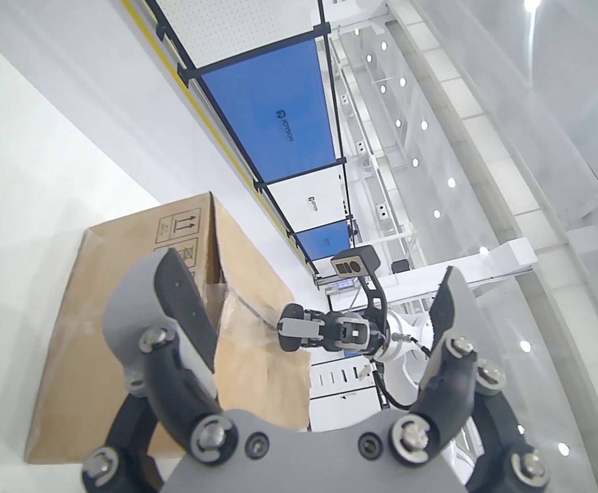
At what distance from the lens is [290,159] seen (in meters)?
3.013

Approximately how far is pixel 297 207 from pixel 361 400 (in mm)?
2500

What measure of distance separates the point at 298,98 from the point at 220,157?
86.7cm

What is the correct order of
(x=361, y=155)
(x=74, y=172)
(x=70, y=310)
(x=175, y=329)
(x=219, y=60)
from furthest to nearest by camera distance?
(x=361, y=155) > (x=219, y=60) > (x=74, y=172) > (x=70, y=310) > (x=175, y=329)

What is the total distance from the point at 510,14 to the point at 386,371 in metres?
5.712

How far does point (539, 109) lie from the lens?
377.9cm

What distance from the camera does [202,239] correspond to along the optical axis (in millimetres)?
254

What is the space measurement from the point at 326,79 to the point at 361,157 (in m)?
4.630

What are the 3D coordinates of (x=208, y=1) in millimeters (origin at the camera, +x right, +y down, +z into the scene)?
(-593, -1589, 1734)

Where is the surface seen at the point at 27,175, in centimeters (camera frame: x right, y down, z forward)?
(-27.5, -7.2, 27.1)

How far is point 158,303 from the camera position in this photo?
3.15 inches

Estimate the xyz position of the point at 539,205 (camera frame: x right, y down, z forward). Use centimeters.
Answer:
(418.7, -72.9, 434.3)

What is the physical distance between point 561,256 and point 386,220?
140.99 inches

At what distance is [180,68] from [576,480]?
7.751m

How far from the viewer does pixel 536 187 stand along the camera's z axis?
14.183 feet

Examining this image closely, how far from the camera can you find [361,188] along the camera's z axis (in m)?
6.774

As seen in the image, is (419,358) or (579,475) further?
(579,475)

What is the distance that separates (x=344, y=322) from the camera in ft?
1.080

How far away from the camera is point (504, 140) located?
15.492ft

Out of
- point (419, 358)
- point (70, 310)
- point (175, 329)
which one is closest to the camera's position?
point (175, 329)

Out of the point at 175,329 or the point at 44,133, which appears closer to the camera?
the point at 175,329

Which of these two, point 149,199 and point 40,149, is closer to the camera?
point 40,149

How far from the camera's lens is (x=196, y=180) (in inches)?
75.97
